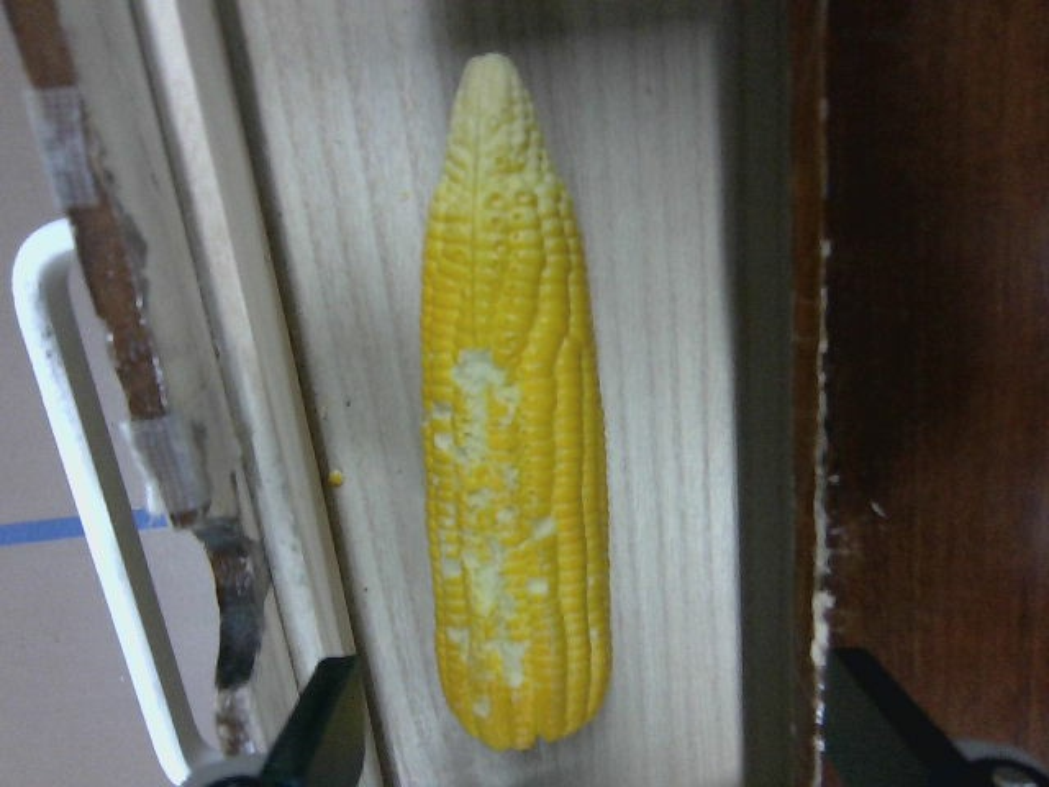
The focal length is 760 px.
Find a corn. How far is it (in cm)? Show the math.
Position in the image: (512, 397)
Edges: (494, 54), (529, 747)
Apparent size = √((529 - 494)² + (747 - 54)²) = 694 px
True size ≈ 18.1 cm
Depth = focal length × true size / apparent size = 760 × 18.1 / 694 = 19.8 cm
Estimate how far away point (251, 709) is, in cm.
17.0
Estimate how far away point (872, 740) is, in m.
0.12
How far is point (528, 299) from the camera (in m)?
0.18
